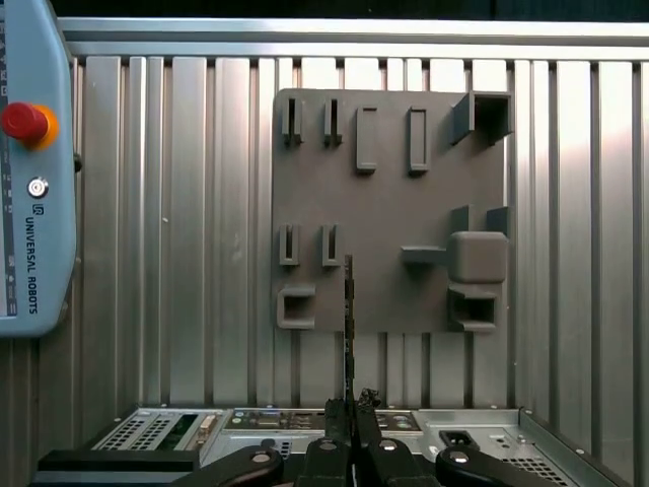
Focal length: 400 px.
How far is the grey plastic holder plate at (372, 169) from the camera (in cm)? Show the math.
True size ~ 21.3 cm
Opposite edges: (387, 331), (388, 93)
Size in the image = sqrt((388 - 387)**2 + (331 - 93)**2) = 238 px
Distance from the camera = focal length * true size / size in the image = 400 * 21.3 / 238 = 35.8 cm
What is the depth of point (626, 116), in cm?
36.9
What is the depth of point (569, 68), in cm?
36.9
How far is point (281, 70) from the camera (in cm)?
36.4
